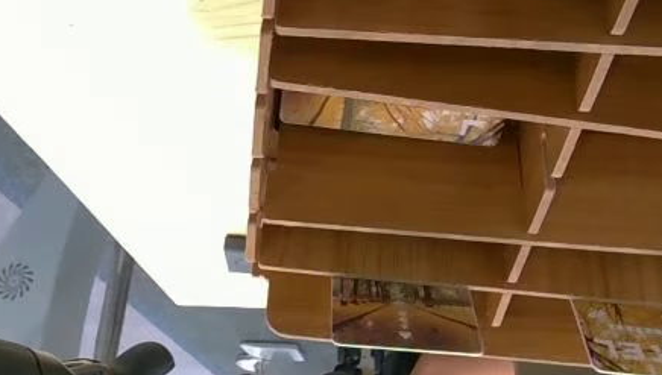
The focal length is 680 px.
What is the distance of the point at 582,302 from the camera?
313 mm

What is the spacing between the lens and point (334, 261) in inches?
12.09

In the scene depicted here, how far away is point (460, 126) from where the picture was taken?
310mm

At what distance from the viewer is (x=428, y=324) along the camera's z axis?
299 millimetres

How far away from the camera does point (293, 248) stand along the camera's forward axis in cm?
31.0

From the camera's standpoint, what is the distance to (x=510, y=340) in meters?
0.326

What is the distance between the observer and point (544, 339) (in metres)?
0.329

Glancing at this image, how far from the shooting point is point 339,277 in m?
0.307

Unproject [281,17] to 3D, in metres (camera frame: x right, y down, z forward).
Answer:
(-0.018, -0.059, 0.240)

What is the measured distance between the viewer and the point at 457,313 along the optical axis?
30.3 centimetres
